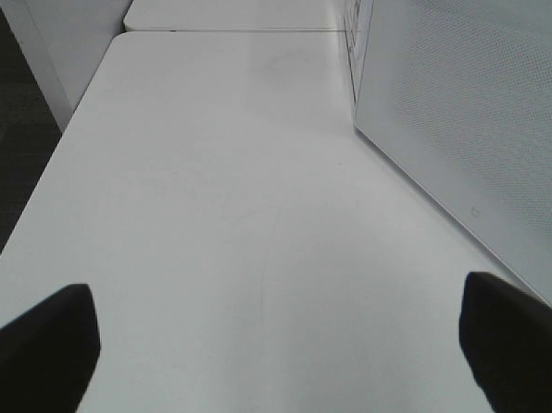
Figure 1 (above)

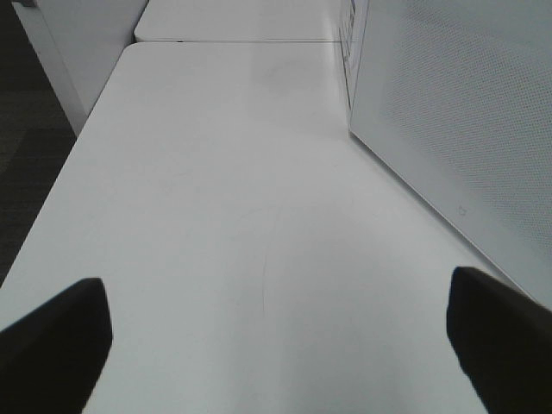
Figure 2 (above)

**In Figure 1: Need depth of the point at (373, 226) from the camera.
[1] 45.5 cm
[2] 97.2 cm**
1

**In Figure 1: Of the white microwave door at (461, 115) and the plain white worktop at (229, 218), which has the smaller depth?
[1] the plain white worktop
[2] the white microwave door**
2

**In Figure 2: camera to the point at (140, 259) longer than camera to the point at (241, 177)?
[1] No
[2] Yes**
1

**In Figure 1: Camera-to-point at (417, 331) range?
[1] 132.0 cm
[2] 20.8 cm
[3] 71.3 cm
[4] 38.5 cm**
4

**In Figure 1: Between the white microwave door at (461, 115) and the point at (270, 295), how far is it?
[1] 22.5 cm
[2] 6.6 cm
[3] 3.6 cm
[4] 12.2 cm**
1

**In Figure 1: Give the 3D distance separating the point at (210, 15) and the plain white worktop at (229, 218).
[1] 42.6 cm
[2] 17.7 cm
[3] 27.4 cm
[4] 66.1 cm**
1

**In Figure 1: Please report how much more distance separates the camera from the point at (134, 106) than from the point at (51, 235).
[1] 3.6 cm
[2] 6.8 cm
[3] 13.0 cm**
3

